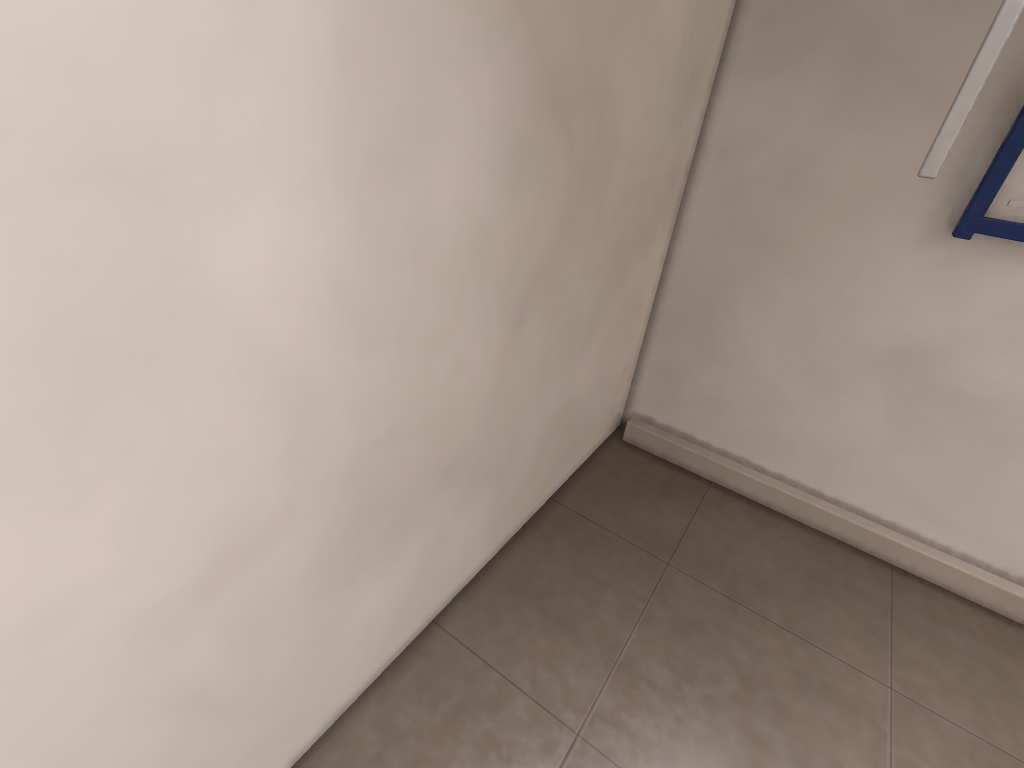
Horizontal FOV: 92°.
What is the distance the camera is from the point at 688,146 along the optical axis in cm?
142.0

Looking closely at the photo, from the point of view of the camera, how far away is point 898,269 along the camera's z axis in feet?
4.290

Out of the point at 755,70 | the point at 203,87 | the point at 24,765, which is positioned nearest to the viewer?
the point at 203,87

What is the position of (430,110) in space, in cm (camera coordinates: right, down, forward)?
(-9.9, -33.3, 60.1)

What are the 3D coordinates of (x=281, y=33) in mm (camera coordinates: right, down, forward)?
(-202, -308, 434)

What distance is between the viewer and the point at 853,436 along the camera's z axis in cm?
151.8

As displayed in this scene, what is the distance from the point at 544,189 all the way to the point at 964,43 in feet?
3.462

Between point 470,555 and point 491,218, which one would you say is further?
point 470,555

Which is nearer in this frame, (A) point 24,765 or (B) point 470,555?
(A) point 24,765

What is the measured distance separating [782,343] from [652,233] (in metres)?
0.540

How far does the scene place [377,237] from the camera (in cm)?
60.8

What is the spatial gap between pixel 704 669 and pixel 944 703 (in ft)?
1.841

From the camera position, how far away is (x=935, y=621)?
4.408 feet

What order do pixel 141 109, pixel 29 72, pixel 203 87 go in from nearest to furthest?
1. pixel 29 72
2. pixel 141 109
3. pixel 203 87

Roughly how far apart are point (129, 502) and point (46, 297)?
0.693ft

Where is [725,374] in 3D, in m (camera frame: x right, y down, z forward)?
(0.723, -0.032, 1.673)

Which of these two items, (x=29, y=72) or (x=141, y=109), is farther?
(x=141, y=109)

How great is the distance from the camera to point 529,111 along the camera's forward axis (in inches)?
29.93

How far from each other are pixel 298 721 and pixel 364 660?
14.7 cm

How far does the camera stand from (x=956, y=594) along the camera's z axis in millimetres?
1433

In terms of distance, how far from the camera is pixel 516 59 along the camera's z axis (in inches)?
27.27

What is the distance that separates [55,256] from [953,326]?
5.740ft

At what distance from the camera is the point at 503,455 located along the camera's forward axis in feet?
3.823
